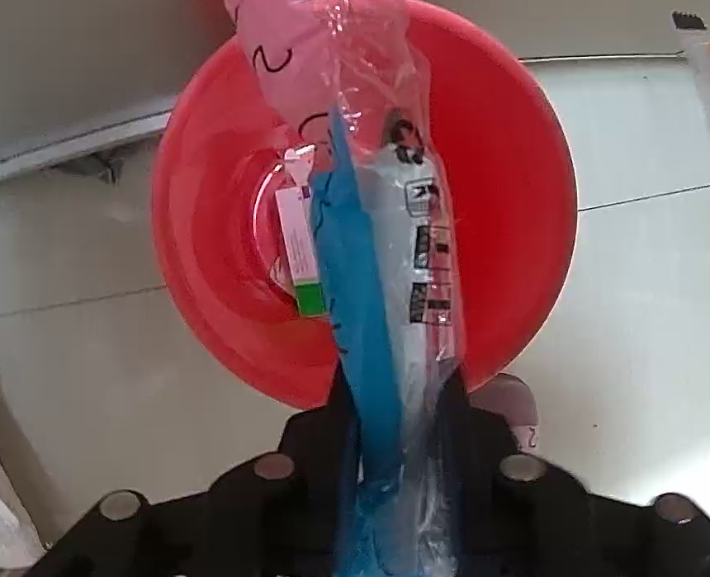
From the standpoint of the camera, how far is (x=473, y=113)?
27.6cm

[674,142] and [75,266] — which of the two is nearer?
[75,266]

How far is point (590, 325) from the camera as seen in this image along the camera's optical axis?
1.581 feet

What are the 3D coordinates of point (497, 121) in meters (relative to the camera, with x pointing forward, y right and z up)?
(0.260, 0.078, 0.092)

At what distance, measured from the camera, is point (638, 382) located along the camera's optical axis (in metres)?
0.498

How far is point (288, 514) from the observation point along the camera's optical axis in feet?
0.236

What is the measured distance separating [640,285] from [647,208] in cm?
8.6

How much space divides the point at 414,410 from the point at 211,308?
6.18 inches

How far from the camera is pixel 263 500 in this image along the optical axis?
69 mm

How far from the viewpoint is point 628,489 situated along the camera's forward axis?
0.511m

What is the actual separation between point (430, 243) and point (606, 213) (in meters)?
0.462

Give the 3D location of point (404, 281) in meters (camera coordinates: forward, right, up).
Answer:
(0.089, 0.009, 0.001)

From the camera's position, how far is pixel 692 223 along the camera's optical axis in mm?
492

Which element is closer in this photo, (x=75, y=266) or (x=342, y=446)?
(x=342, y=446)

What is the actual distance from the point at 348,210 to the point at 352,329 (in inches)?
0.83

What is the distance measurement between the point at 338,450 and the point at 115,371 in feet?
1.341

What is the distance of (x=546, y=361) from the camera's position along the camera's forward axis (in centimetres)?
47.9

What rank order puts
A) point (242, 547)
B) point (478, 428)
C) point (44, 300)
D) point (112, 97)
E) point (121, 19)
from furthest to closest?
point (44, 300) → point (112, 97) → point (121, 19) → point (478, 428) → point (242, 547)

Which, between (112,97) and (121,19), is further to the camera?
(112,97)

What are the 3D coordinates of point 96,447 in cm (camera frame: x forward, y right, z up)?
(42.8, -25.2, -15.9)

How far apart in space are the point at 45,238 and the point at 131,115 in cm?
15.7

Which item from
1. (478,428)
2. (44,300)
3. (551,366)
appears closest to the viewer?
(478,428)

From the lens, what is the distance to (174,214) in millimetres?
215
